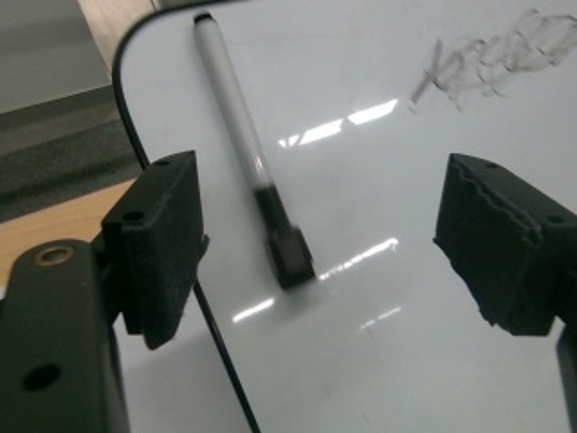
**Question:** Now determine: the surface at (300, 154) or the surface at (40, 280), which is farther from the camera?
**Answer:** the surface at (300, 154)

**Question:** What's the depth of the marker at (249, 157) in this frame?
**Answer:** ~17.4 centimeters

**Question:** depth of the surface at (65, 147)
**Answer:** ~140.9 centimeters

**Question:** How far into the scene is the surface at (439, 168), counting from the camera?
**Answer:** ~20.3 centimeters

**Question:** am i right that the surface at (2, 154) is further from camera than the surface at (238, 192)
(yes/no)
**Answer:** yes

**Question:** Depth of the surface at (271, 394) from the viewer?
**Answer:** ~17.3 centimeters

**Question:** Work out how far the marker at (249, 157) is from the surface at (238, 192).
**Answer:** ~1.6 centimeters

